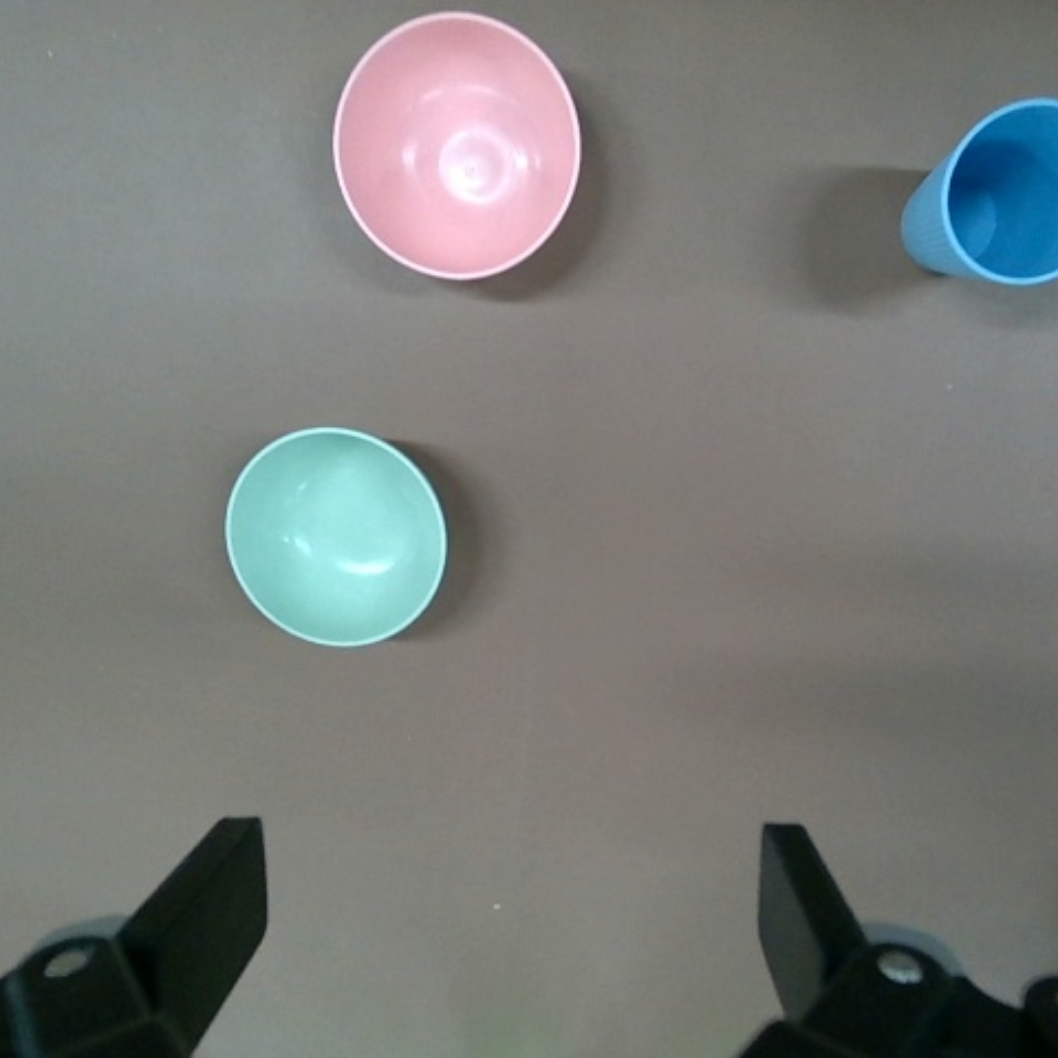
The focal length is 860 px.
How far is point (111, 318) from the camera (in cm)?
54.5
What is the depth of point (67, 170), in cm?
52.7
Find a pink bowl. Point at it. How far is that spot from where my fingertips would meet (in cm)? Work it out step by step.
Where the fingertips would meet: pixel (520, 843), depth ≈ 16.4 cm
Pink bowl: pixel (455, 144), depth ≈ 49.9 cm
Forward = object depth - fingertip depth = 49.9 - 16.4 = 33.5 cm
Right of the fingertips ≈ -6.1 cm
Down from the fingertips ≈ -28.8 cm
Total distance = √(forward² + right² + down²) = √(33.5² + (-6.1)² + (-28.8)²) = 44.6 cm
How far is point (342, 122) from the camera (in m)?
0.463
